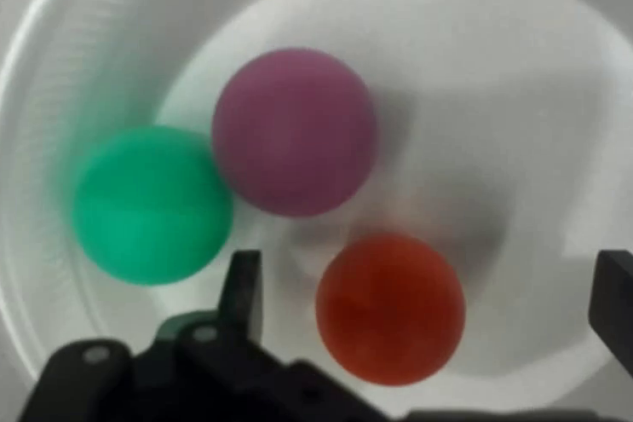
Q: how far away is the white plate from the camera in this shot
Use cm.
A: 15.9 cm
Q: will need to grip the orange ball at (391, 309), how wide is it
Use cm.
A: 4.2 cm
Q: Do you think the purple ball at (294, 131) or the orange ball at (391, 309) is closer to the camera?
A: the purple ball
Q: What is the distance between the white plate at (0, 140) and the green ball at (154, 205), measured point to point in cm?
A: 4.4 cm
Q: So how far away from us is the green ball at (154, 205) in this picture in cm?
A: 15.4 cm
